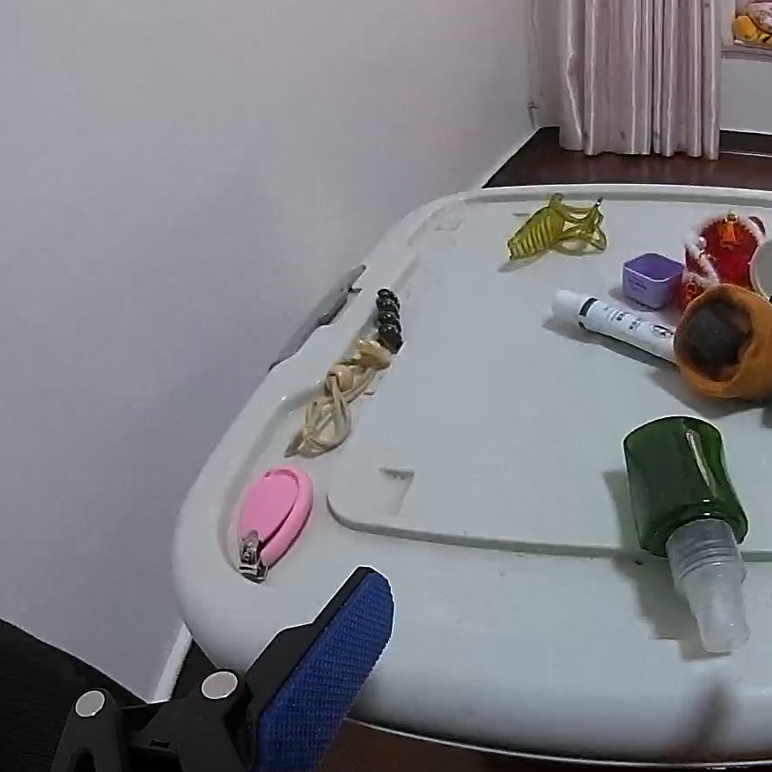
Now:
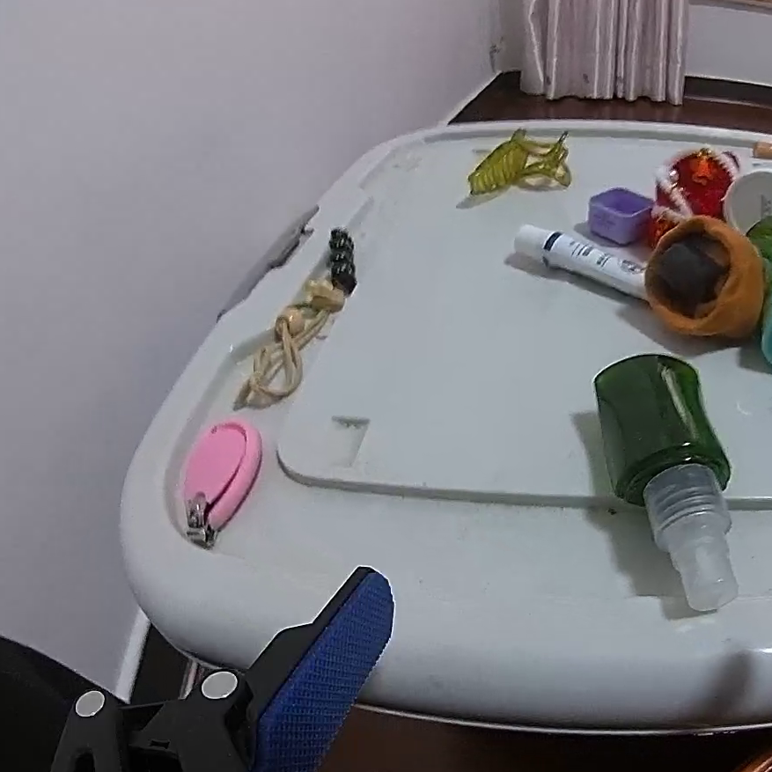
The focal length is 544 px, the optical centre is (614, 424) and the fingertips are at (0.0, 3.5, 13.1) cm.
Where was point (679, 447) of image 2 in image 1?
[699, 503]
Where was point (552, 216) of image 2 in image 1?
[588, 279]
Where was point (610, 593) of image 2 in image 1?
[632, 636]
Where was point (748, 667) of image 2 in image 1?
[760, 705]
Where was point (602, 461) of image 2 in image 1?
[629, 516]
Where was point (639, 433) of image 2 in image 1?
[663, 489]
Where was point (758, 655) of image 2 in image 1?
[769, 694]
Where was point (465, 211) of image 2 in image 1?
[505, 275]
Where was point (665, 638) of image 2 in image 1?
[681, 677]
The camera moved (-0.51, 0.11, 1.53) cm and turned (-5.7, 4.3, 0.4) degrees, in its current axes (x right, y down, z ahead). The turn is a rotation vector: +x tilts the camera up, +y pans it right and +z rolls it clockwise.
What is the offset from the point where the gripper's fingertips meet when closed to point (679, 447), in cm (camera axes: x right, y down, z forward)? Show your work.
In image 1: (699, 503)
Lens distortion: small
Without the rotation = (699, 503) rotated by (5.7, -4.3, -0.4) degrees = (657, 447)
Parallax in x = 657 - 679 = -22 px
Pixels from centre = 657 - 614 = 43 px
Depth = (focal length * move right - pixels from centre * move ahead) / parallax = (544 * (-0.51) - 43 * 1.53) / (-22) = (-277.44 - 65.79) / (-22) = -343.23 / (-22) = 15.6 cm
Right of the camera = (x - centre x) * depth / focal length = (679 - 614) * 15.6 / 544 = 1.9 cm
Down from the camera = (y - centre y) * depth / focal length = (447 - 424) * 15.6 / 544 = 0.7 cm
From the fingertips = (right, down, depth) - fingertips = (1.9, 0.7, 15.6) - (0.0, 3.5, 13.1) = (1.9, -2.8, 2.5) cm
Between the fingers? no
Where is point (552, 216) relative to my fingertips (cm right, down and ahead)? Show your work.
In image 1: (588, 279)
Lens distortion: small
Without the rotation = (588, 279) rotated by (5.7, -4.3, -0.4) degrees = (544, 218)
Parallax in x = 544 - 552 = -8 px, too small to triangulate
Depth by eye: about 31.5 cm
Right of the camera: about -3.8 cm
Down from the camera: about -12.8 cm
From the fingertips = (right, down, depth) - fingertips = (-3.8, -12.8, 31.5) - (0.0, 3.5, 13.1) = (-3.8, -16.3, 18.4) cm
Between the fingers? no
